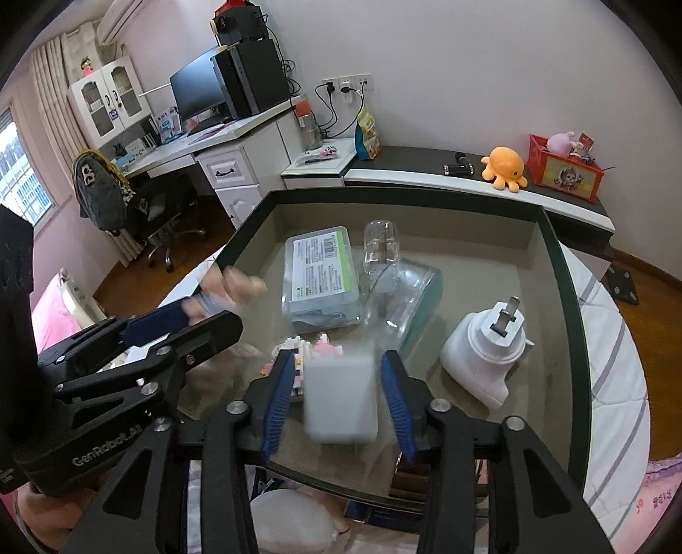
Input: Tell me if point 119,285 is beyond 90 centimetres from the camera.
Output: yes
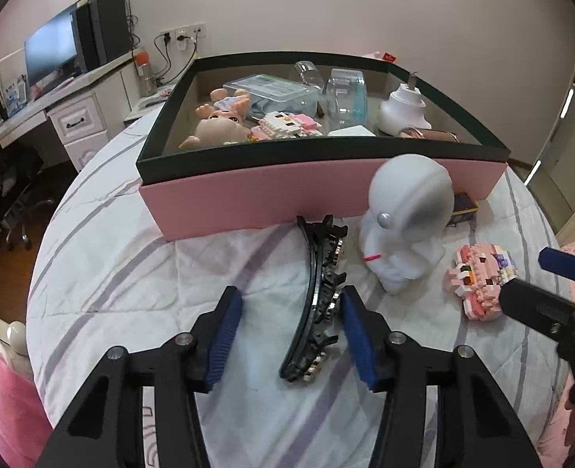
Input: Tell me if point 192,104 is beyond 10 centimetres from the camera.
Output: yes
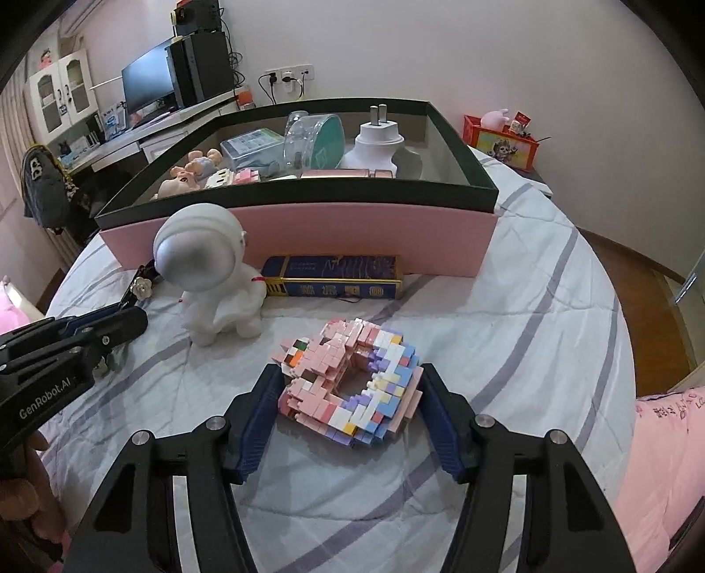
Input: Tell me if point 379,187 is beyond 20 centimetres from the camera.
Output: no
